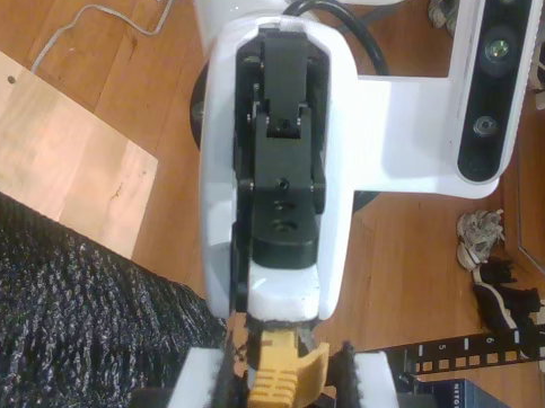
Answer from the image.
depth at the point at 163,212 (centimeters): 179.8
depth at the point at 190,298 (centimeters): 65.9
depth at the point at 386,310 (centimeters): 236.9
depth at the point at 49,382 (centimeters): 53.1
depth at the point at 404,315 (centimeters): 245.0
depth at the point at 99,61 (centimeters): 176.6
